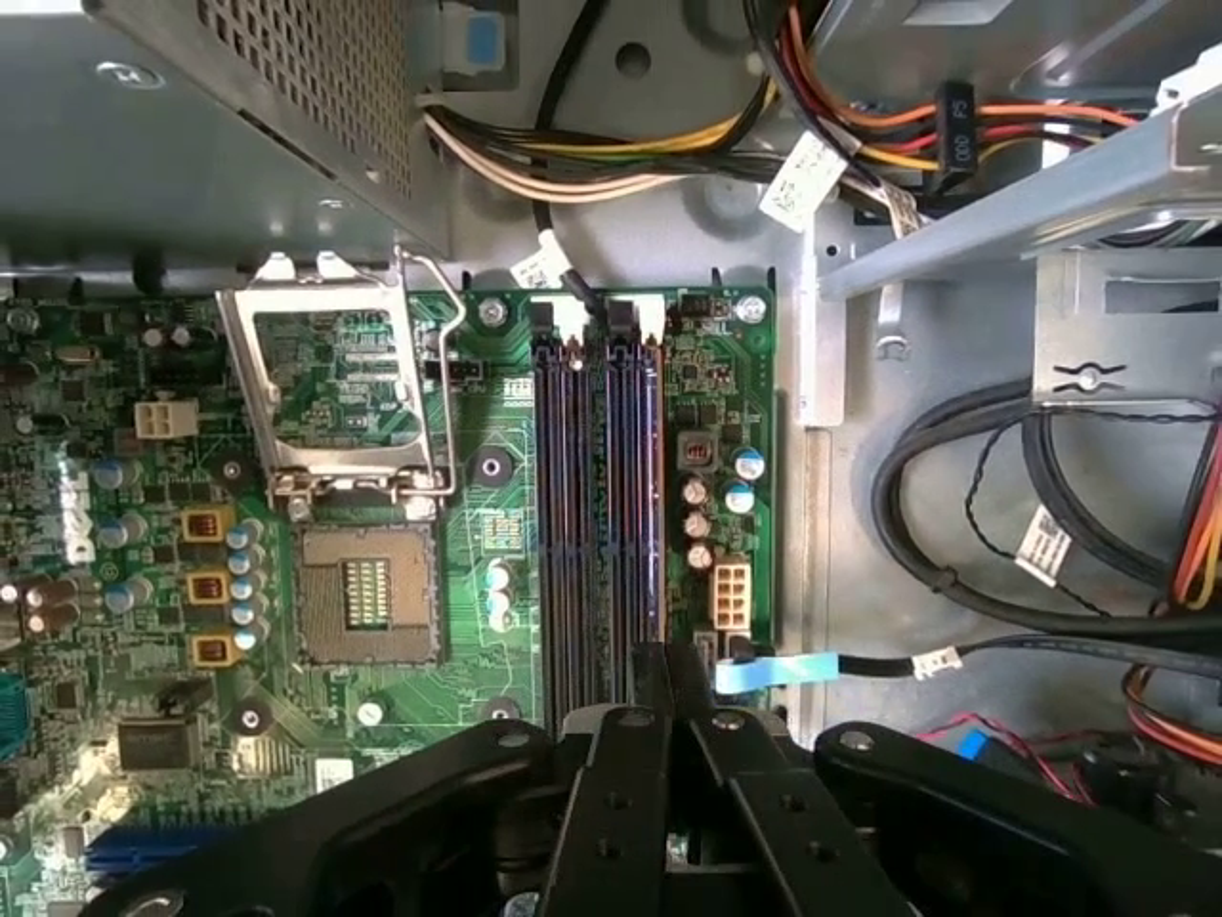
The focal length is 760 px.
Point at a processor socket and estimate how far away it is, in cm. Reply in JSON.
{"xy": [365, 595], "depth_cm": 22.0}
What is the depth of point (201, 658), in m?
0.216
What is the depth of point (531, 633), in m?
0.223
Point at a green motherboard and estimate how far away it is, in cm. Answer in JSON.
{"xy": [115, 575], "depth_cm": 22.0}
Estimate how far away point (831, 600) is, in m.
0.236
